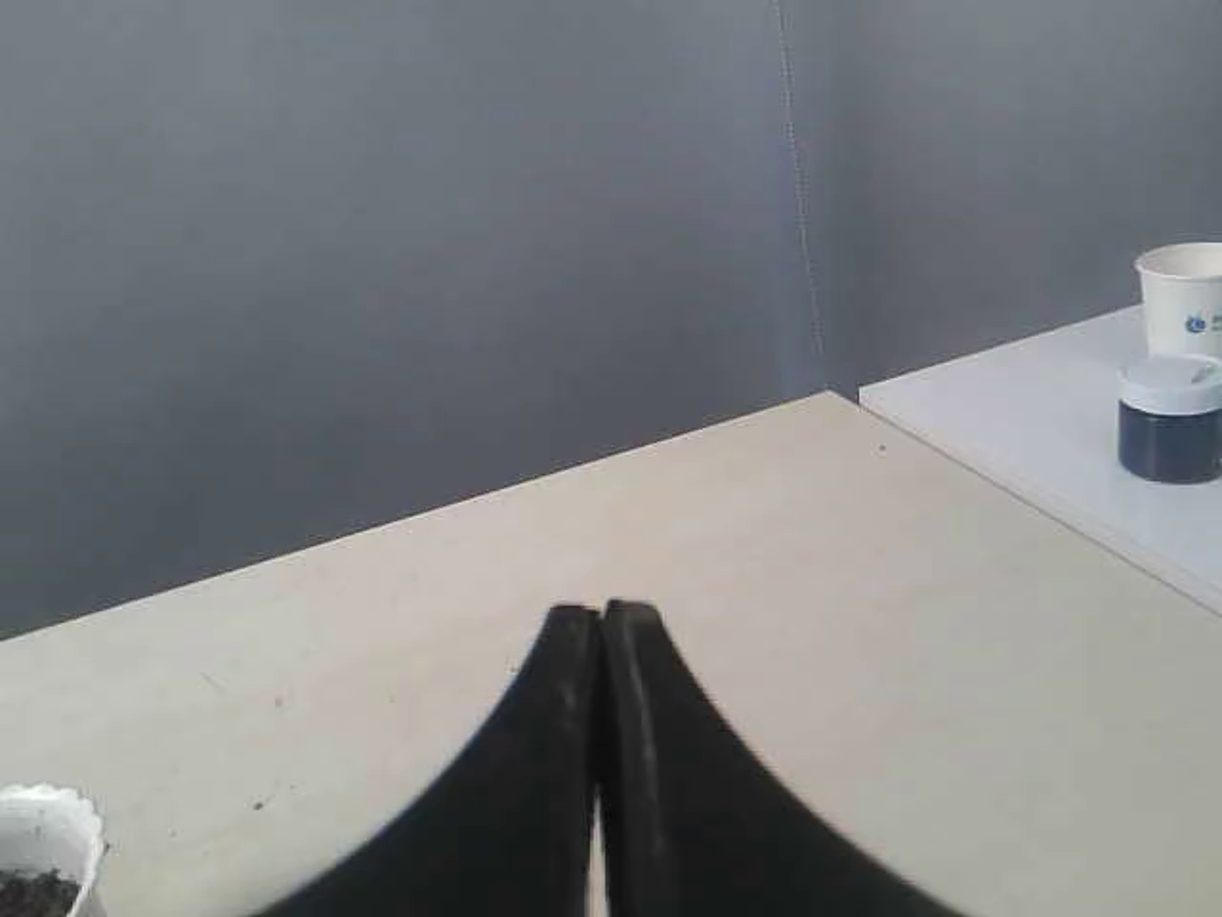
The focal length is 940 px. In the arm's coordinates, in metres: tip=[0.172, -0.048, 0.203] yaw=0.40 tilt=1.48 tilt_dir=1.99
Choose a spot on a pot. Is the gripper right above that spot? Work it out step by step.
Pot: pixel (42, 843)
Spot straight below the gripper: below the image
Error right in the image ≈ -0.246 m
Error up in the image ≈ 0.157 m
Image right, in the arm's axes = (cos(yaw), sin(yaw)) = (cos(0.40), sin(0.40)) = (0.921, 0.389)
Image up, in the arm's axes = (-sin(yaw), cos(yaw)) = (-0.389, 0.921)
Move = error right × image right + error up × image up = -0.246 × (0.921, 0.389) + 0.157 × (-0.389, 0.921) = (-0.288, 0.049) m
New position = tip + move = (0.172, -0.048) + (-0.288, 0.049) = (-0.116, 0.001) m
Length of the move = √((-0.288)² + 0.049²) = 0.292 m
Lined up (within 0.02 m)? 0.292 ≥ 0.02, so no
